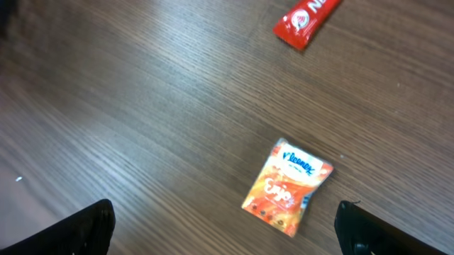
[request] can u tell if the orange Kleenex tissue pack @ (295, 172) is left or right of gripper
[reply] Hmm, right.
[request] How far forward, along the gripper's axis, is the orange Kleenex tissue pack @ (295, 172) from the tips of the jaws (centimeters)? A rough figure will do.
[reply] Approx. 9 centimeters.
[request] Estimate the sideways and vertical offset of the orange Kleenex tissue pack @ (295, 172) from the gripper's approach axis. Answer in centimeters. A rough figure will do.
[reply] It's 6 centimeters to the right and 5 centimeters down in the gripper's frame.
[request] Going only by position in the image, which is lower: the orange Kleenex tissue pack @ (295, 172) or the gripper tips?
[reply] The gripper tips are lower in the image.
